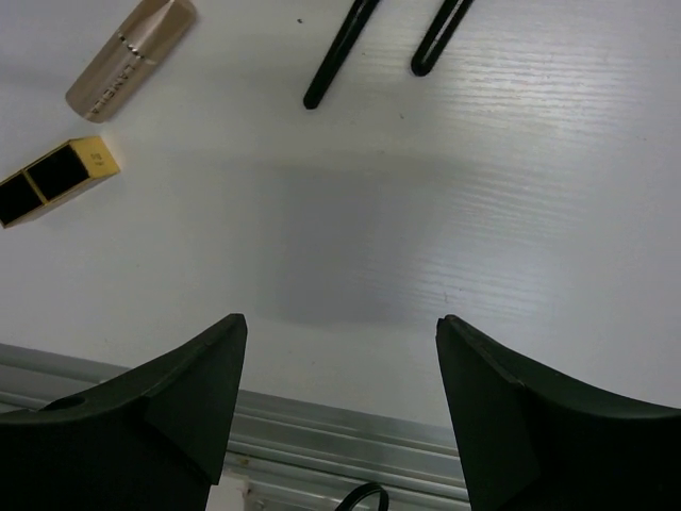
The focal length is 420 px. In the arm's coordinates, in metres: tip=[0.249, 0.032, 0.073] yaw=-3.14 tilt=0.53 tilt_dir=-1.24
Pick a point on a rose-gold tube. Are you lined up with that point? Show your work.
Rose-gold tube: pixel (156, 23)
Where the gripper would land: (372, 242)
Error right in the picture ~ -0.101 m
Error up in the picture ~ 0.108 m
Picture right, in the arm's axes = (cos(yaw), sin(yaw)) = (cos(-3.14), sin(-3.14)) = (-1.000, -0.002)
Picture up, in the arm's axes = (-sin(yaw), cos(yaw)) = (0.002, -1.000)
Move = error right * picture right + error up * picture up = -0.101 * (-1.000, -0.002) + 0.108 * (0.002, -1.000) = (0.101, -0.108) m
Target = tip + move = (0.249, 0.032) + (0.101, -0.108) = (0.350, -0.076) m
Distance to move = sqrt(0.101**2 + (-0.108)**2) = 0.148 m
Lined up (within 0.02 m)? 0.148 >= 0.02, so no
